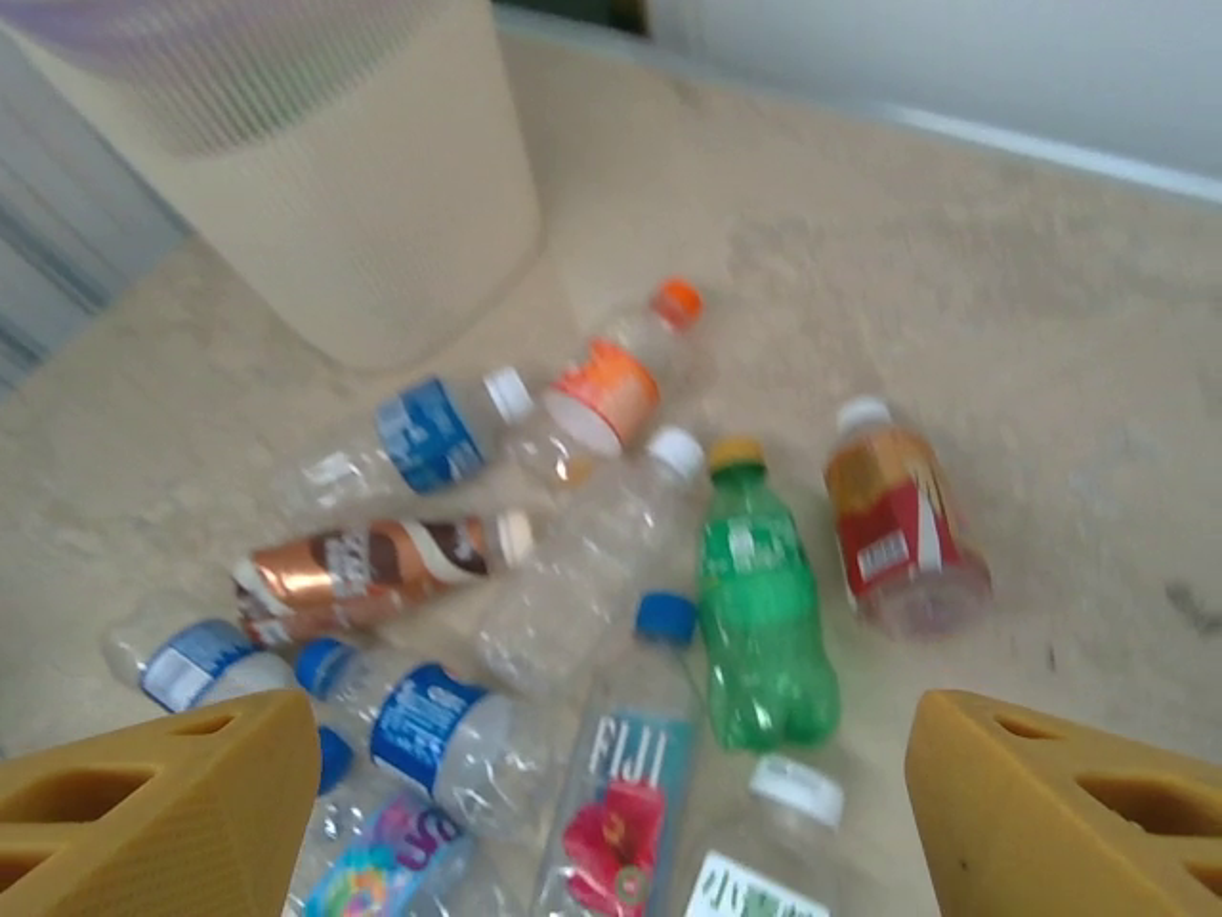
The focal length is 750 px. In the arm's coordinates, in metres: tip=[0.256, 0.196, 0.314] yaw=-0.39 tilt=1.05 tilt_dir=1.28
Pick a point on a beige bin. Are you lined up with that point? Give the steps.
Beige bin: pixel (363, 191)
Where the gripper would land, going straight down: (723, 874)
Offset right in the image ≈ -0.173 m
Offset up in the image ≈ 0.332 m
Image right, in the arm's axes = (cos(yaw), sin(yaw)) = (cos(-0.39), sin(-0.39)) = (0.925, -0.380)
Image up, in the arm's axes = (-sin(yaw), cos(yaw)) = (0.380, 0.925)
Move = offset right × image right + offset up × image up = -0.173 × (0.925, -0.380) + 0.332 × (0.380, 0.925) = (-0.034, 0.373) m
Goal = tip + move = (0.256, 0.196) + (-0.034, 0.373) = (0.222, 0.569) m
Length of the move = √((-0.034)² + 0.373²) = 0.375 m
Lined up (within 0.02 m)? 0.375 ≥ 0.02, so no
